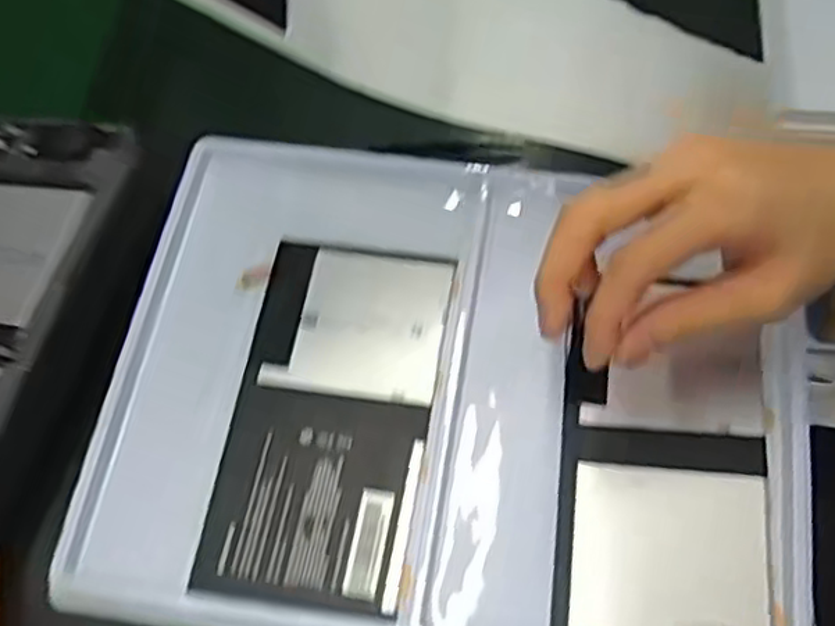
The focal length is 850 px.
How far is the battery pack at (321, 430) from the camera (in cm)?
40.1
